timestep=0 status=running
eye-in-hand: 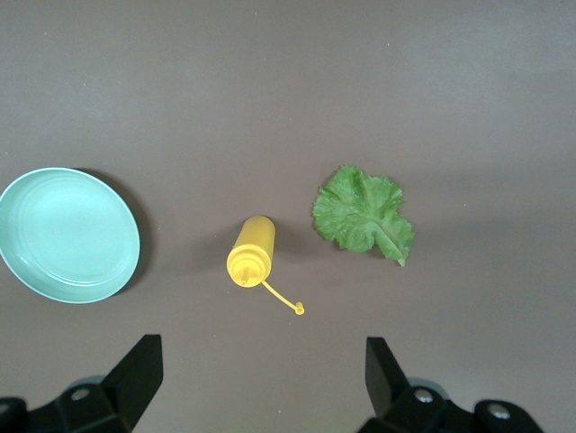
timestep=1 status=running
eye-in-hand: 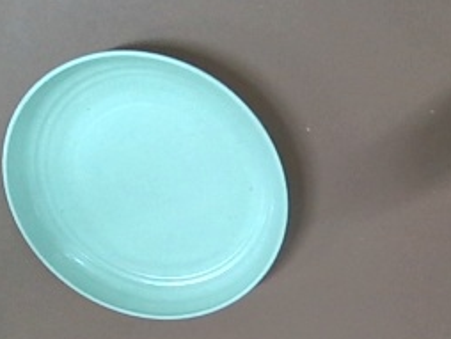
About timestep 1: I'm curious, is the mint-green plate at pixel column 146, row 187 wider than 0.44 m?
no
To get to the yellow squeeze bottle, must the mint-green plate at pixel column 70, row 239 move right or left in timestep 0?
right
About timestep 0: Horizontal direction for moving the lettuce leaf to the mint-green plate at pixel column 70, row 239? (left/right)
left
